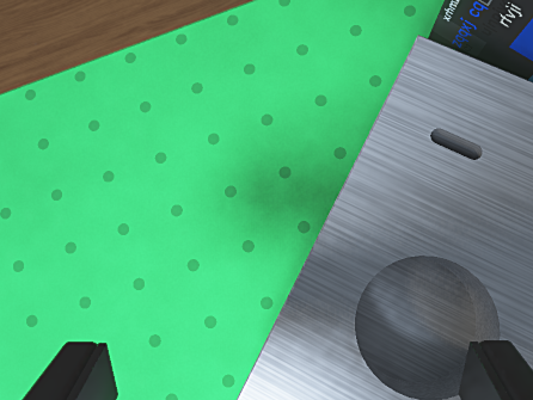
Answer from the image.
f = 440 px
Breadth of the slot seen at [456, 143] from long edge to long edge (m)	0.005
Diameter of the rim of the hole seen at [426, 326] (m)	0.038
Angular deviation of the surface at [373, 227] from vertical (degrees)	90
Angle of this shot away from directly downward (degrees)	12
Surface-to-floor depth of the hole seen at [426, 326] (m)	0.019
